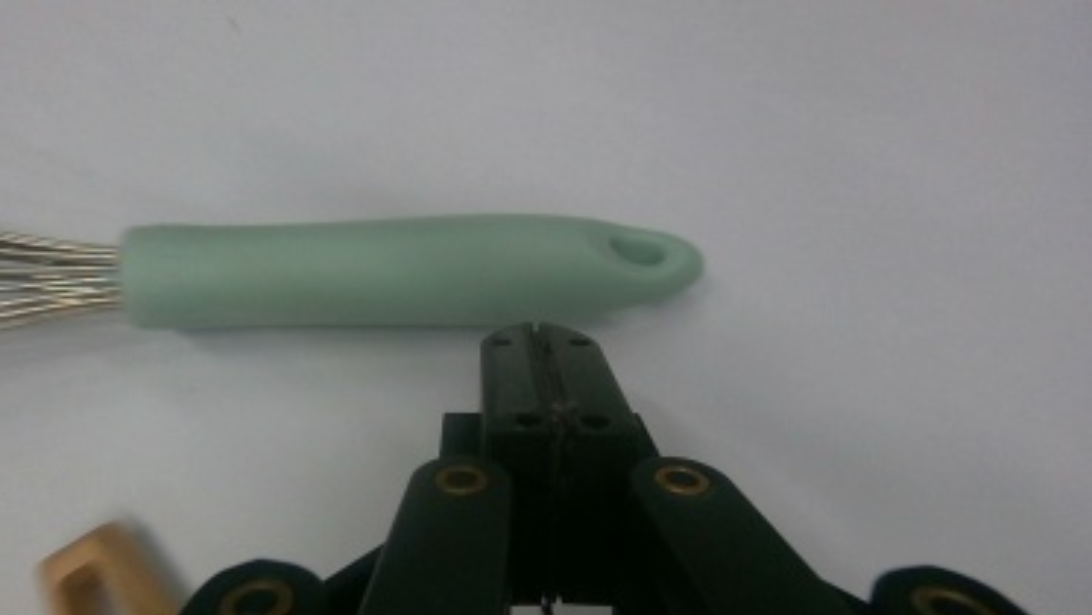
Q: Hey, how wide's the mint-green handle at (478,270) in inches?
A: 0.9 in.
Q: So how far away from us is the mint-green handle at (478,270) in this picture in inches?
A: 5.6 in.
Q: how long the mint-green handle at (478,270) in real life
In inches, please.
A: 5.2 in.
